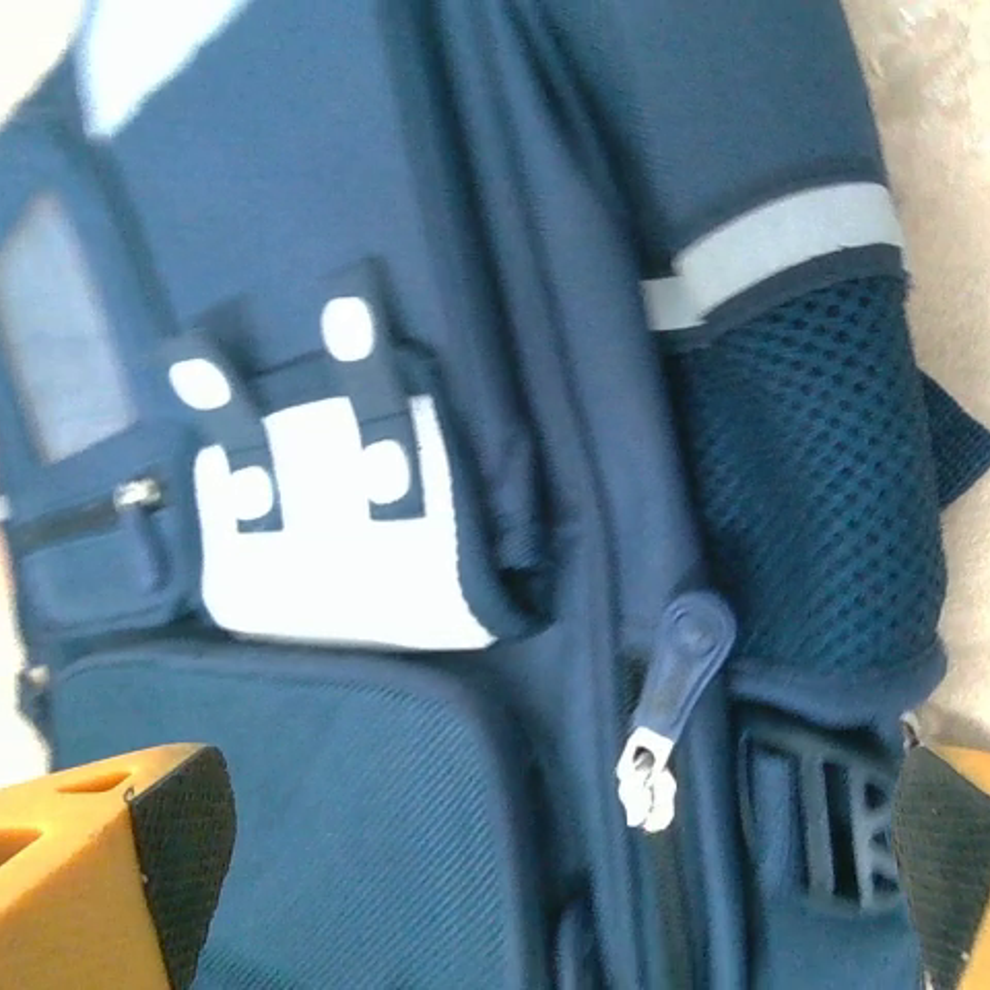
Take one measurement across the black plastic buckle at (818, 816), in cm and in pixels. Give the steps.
True size ≈ 3.3 cm
Edges: (814, 727), (824, 909)
Size in pixels = √((824 - 814)² + (909 - 727)²) = 182 px
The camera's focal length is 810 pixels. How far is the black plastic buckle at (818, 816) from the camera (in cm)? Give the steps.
Depth = focal length × true size / size in pixels = 810 × 3.3 / 182 = 14.7 cm
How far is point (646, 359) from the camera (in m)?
0.147
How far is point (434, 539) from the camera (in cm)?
17.7
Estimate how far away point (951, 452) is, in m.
0.156
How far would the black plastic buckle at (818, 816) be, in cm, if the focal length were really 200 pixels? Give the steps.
Depth = focal length × true size / size in pixels = 200 × 3.3 / 182 = 3.6 cm
